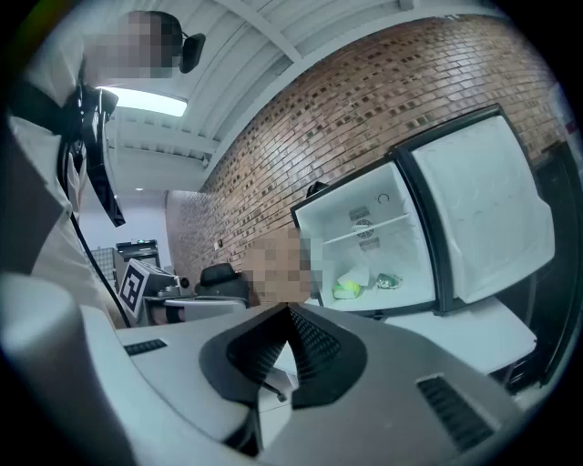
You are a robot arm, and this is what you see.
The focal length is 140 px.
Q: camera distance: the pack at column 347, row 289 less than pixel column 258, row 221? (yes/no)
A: yes
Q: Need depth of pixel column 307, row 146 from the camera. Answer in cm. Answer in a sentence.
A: The estimated depth of pixel column 307, row 146 from the camera is 85 centimeters.
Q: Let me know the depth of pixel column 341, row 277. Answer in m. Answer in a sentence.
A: From the viewpoint of this photo, pixel column 341, row 277 is 0.56 meters away.
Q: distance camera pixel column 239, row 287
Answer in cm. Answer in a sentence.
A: Pixel column 239, row 287 appears at a camera distance of 119 centimeters.
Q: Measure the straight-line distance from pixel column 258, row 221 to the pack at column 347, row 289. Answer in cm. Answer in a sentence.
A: The actual distance between pixel column 258, row 221 and the pack at column 347, row 289 is close to 92 centimeters.
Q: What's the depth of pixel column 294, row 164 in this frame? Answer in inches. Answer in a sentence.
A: The distance between the lens and pixel column 294, row 164 is 36 inches.
